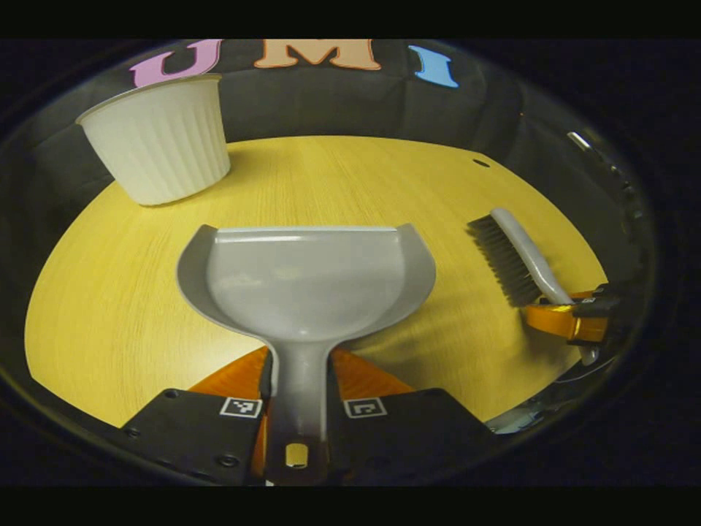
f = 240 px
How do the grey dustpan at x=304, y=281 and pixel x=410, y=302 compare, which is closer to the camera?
pixel x=410, y=302
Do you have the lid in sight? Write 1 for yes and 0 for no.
0
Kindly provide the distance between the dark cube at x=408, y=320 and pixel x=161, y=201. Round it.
not in this picture
